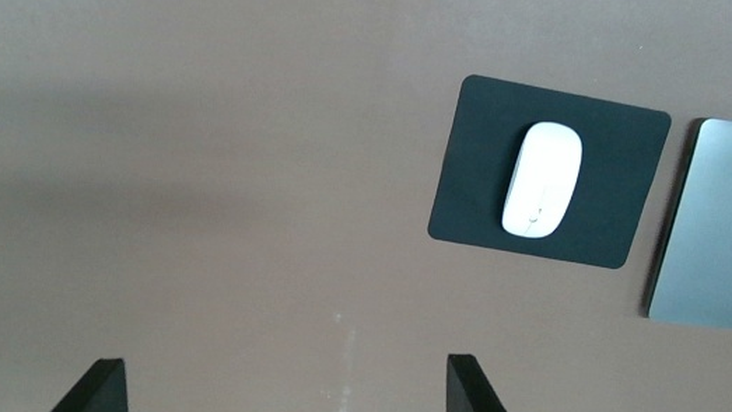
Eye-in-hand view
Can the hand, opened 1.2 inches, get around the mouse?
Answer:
No
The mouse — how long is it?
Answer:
4.4 inches
